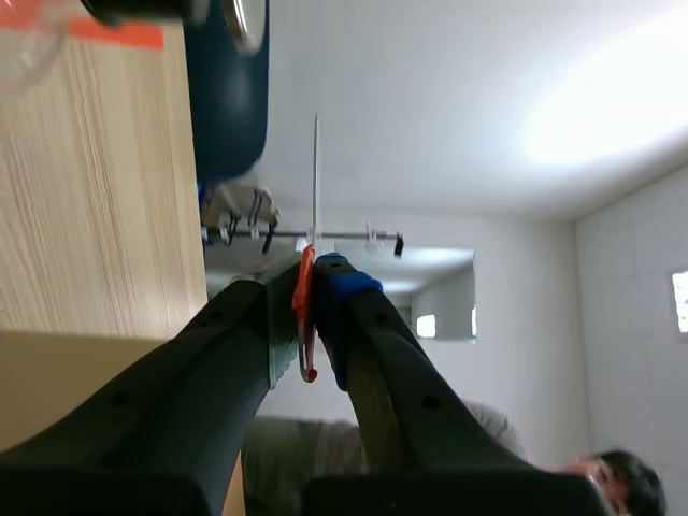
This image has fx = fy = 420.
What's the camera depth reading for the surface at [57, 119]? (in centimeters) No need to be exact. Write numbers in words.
twenty-six centimetres
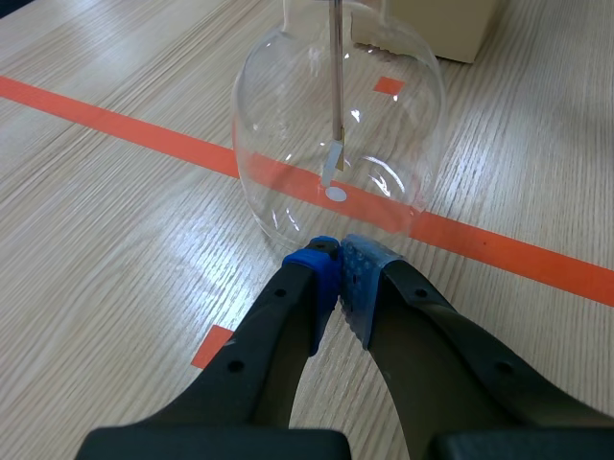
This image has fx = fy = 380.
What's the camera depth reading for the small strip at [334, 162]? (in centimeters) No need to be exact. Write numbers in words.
twenty-three centimetres
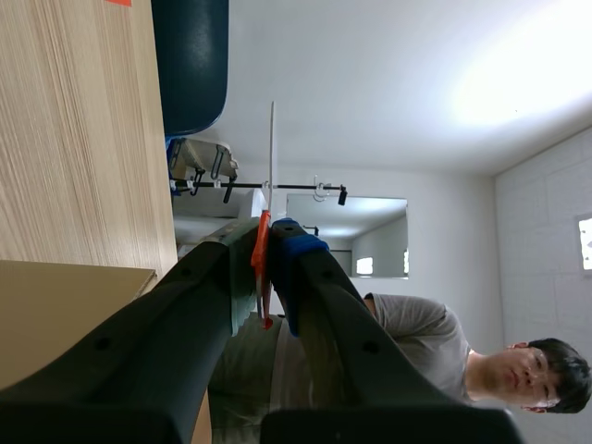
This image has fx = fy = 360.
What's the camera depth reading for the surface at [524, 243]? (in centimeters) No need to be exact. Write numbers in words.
two hundred twenty-two centimetres
